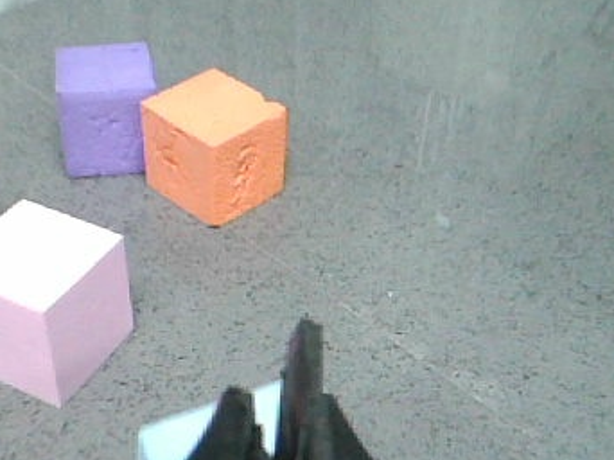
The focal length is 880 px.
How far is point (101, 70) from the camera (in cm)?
53.1
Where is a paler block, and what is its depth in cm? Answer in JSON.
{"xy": [36, 290], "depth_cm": 38.0}
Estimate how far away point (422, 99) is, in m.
0.639
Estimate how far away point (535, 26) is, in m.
0.732
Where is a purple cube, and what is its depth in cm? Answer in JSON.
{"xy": [103, 83], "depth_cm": 51.9}
